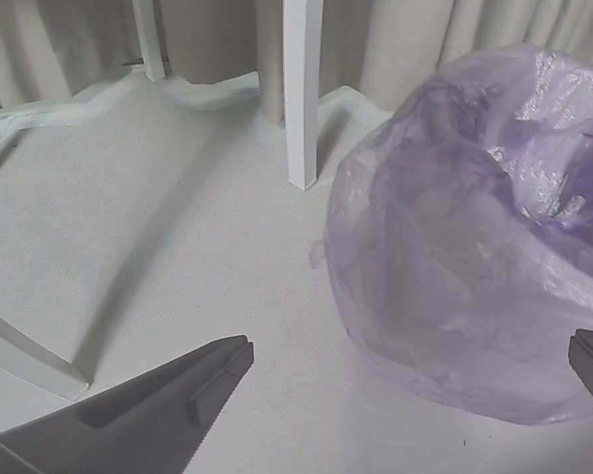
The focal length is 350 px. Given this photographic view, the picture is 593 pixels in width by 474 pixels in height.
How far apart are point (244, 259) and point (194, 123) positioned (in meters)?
0.255

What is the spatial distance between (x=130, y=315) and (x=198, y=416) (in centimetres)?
31.8

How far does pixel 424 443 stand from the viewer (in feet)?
0.898

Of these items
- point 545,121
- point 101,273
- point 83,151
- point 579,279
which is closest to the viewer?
point 579,279

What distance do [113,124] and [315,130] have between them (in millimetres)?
361

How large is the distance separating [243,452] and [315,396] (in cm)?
7.9

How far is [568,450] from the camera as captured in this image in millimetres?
245

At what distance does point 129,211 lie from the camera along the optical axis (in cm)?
43.6

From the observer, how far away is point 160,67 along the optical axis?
568 mm

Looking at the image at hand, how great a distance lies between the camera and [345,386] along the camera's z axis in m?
0.307

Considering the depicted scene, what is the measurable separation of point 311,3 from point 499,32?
316 millimetres

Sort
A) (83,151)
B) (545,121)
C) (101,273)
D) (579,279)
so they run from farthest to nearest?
(83,151)
(101,273)
(545,121)
(579,279)

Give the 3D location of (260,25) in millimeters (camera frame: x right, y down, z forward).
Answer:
(-56, -250, 380)

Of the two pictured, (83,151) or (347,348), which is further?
(83,151)

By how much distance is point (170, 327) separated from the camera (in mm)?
352

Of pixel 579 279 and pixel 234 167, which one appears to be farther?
pixel 234 167

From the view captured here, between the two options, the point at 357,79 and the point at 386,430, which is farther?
the point at 357,79

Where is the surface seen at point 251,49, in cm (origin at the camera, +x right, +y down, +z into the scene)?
(-8.4, -28.8, 50.9)

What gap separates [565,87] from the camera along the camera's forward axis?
0.205 meters

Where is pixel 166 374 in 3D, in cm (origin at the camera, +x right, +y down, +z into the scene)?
(-3.0, 3.1, 8.0)

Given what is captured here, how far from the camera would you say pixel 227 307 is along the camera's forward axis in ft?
1.175

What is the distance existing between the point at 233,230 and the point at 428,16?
1.219 feet

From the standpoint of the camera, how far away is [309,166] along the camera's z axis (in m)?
0.410
